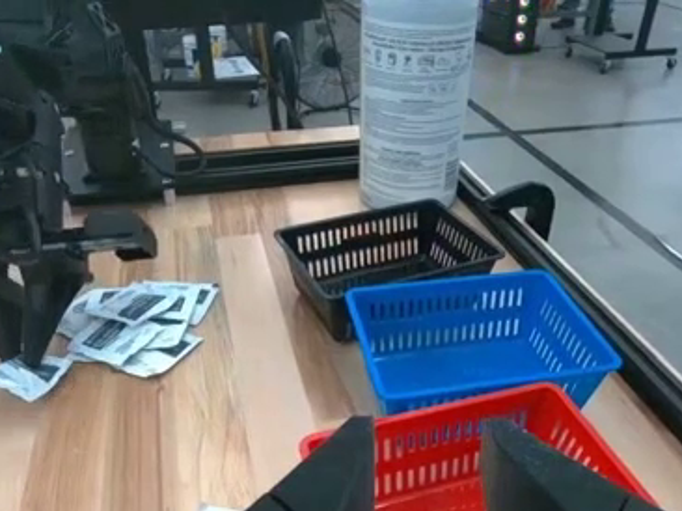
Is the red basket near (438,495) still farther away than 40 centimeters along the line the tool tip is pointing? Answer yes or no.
No
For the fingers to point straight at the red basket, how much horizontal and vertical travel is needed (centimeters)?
2.8 centimeters right and 15.3 centimeters down
